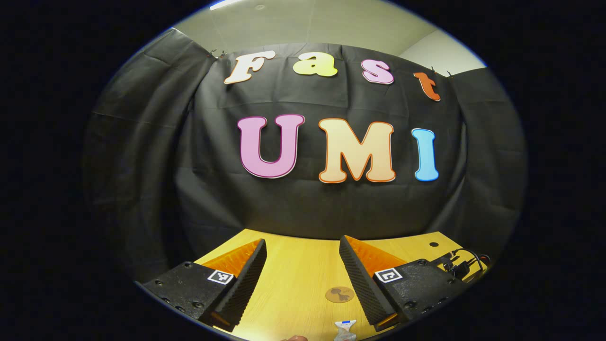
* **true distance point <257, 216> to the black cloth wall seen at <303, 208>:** 22.7 centimetres
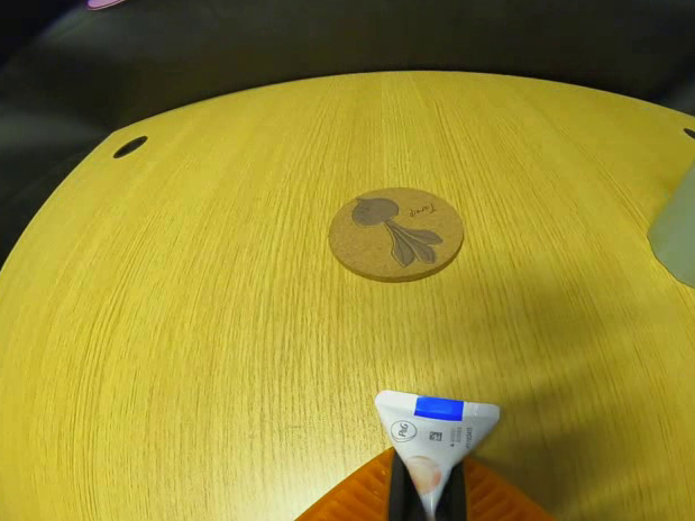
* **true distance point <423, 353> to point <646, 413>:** 12.3 centimetres
